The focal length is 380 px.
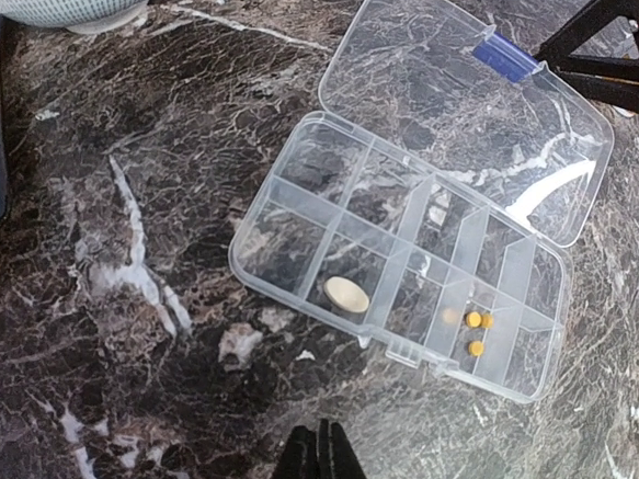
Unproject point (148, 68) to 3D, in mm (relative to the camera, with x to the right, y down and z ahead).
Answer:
(-72, -73, 137)

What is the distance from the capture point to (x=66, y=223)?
0.113 metres

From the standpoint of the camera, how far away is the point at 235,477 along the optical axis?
0.104m

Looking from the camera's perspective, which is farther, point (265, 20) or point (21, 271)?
point (265, 20)

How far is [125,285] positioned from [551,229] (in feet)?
0.610

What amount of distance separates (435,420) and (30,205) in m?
0.171

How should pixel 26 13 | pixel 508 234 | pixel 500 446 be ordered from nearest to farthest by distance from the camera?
pixel 26 13 < pixel 500 446 < pixel 508 234

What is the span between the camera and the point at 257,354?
0.117 metres

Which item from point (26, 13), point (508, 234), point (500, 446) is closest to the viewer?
point (26, 13)

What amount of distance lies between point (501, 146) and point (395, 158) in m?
0.062

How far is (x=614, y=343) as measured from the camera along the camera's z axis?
0.503 ft

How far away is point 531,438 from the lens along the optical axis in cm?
12.9

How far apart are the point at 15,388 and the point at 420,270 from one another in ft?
0.505

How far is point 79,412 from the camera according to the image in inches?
3.84

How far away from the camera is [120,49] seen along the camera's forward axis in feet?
0.449

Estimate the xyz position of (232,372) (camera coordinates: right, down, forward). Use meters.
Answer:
(-0.028, 0.043, 0.114)

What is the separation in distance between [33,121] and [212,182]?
86 millimetres

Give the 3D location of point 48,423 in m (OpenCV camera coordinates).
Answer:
(-0.091, 0.062, 0.093)

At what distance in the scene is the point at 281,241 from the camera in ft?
0.423

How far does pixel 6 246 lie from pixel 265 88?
121mm

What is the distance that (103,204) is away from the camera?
0.119 meters

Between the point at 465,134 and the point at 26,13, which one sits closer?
the point at 26,13
